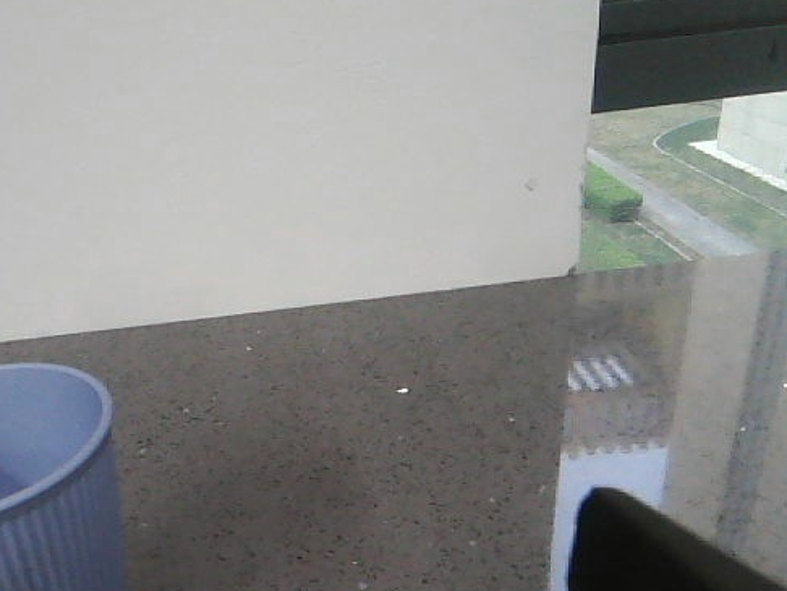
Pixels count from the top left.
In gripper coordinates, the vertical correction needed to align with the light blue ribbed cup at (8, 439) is 6.1 cm down.
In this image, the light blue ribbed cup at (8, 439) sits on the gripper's left.
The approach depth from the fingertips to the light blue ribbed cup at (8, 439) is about 15.3 cm.
